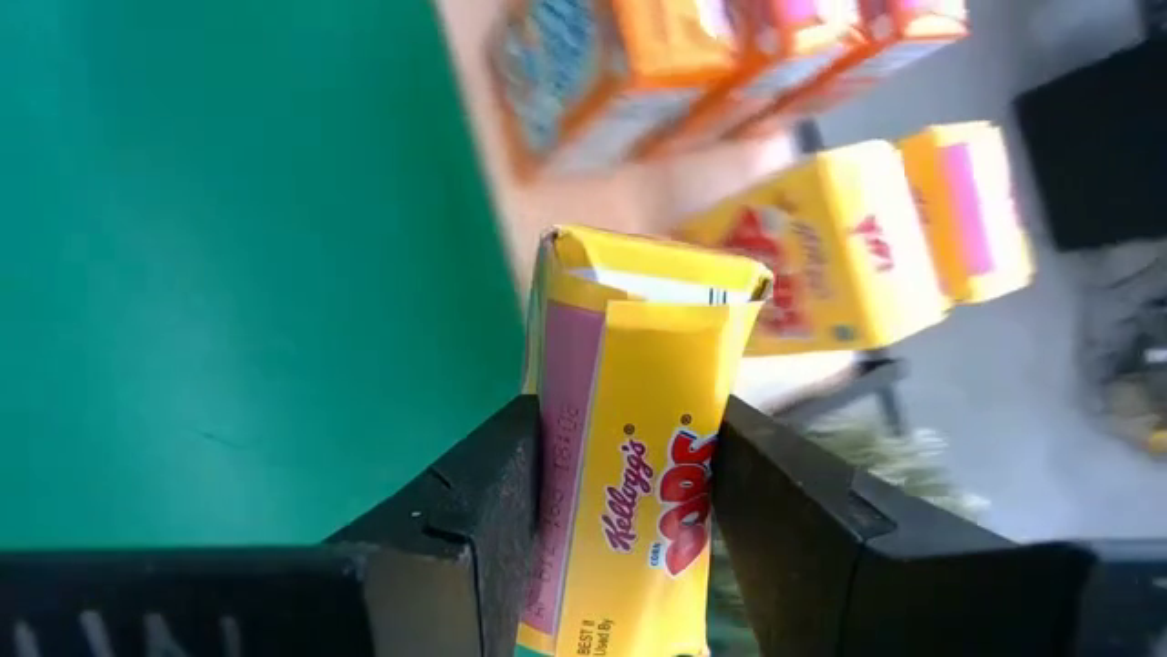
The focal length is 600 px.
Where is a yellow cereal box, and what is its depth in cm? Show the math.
Position in the image: (825, 221)
Edges: (780, 175), (859, 349)
Apparent size = √((859 - 780)² + (349 - 175)²) = 191 px
Actual size ≈ 7.6 cm
Distance = focal length · actual size / apparent size = 600 · 7.6 / 191 = 23.9 cm
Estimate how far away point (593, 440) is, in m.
0.10
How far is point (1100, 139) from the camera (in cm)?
193.3
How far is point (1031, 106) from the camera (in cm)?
208.8
